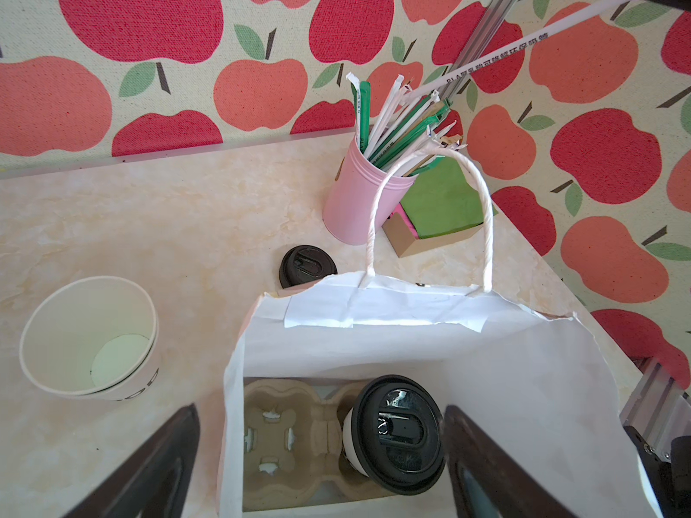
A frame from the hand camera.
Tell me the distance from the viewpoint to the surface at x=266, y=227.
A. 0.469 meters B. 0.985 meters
A. 0.469 meters
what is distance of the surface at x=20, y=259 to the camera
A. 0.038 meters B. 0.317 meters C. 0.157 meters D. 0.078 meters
B. 0.317 meters
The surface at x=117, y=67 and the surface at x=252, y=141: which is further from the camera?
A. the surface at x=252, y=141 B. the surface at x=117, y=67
A. the surface at x=252, y=141
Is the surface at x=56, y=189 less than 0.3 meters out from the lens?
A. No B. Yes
A. No
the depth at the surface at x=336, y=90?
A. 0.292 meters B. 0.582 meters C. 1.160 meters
B. 0.582 meters
